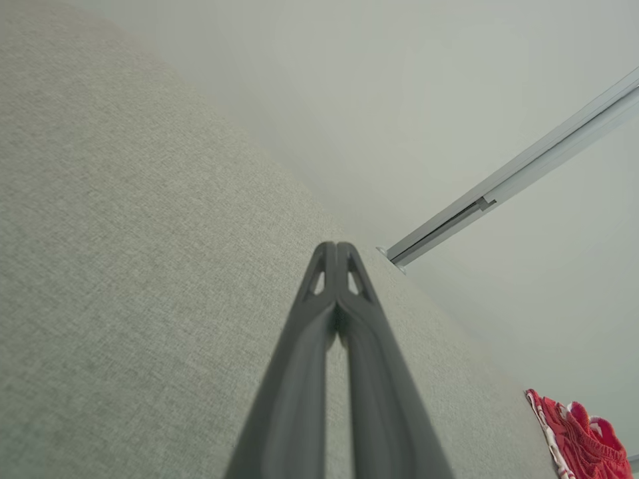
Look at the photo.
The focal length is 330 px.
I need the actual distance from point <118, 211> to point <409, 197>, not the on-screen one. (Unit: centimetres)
about 60.0 cm

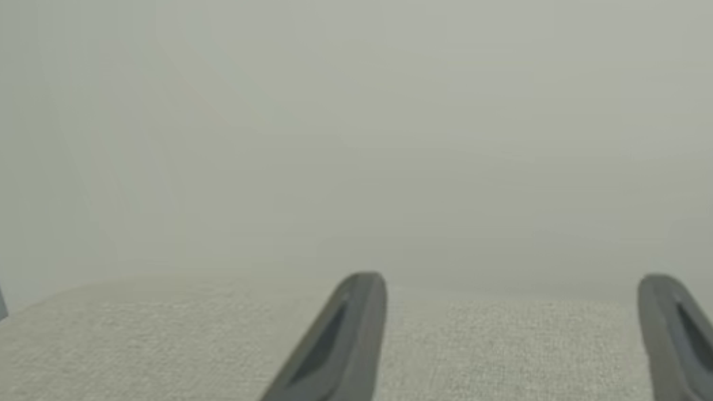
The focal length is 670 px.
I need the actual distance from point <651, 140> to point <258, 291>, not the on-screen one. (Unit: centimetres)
about 40.0 cm

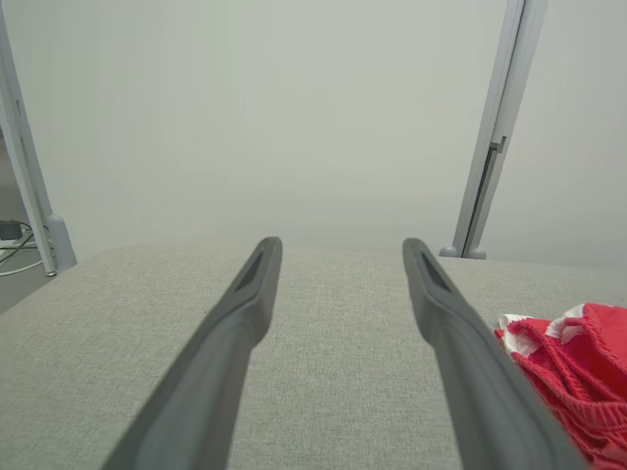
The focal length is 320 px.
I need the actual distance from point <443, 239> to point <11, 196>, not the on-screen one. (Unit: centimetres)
about 193.0 cm

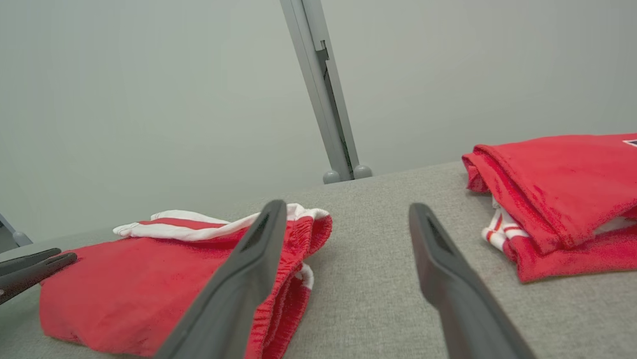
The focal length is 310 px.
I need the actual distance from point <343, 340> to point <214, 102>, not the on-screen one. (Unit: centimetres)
about 58.8 cm

